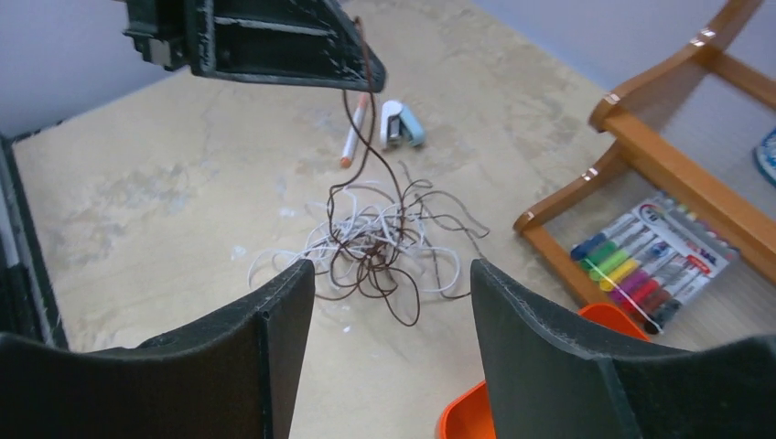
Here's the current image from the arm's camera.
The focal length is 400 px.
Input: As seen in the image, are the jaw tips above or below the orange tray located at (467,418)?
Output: The jaw tips appear above the orange tray located at (467,418) in the image.
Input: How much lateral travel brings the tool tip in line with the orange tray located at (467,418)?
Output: It comes to 0.063 m right.
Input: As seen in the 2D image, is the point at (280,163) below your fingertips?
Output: No.
